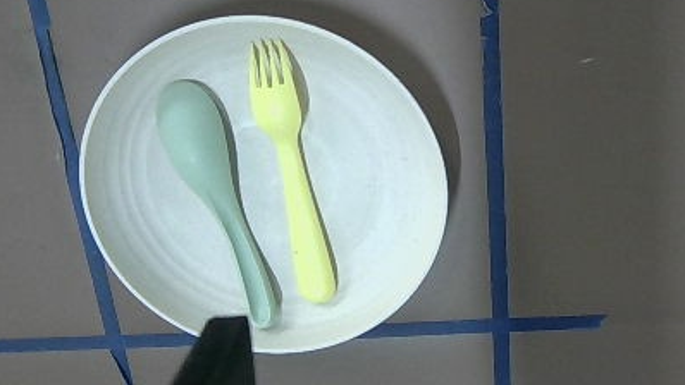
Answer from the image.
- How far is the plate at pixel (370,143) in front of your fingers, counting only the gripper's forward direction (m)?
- 0.286 m.
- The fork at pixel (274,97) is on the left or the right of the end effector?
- Left.
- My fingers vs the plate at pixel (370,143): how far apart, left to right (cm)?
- Left by 5.4 cm.
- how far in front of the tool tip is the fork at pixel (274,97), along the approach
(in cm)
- 26.9 cm.
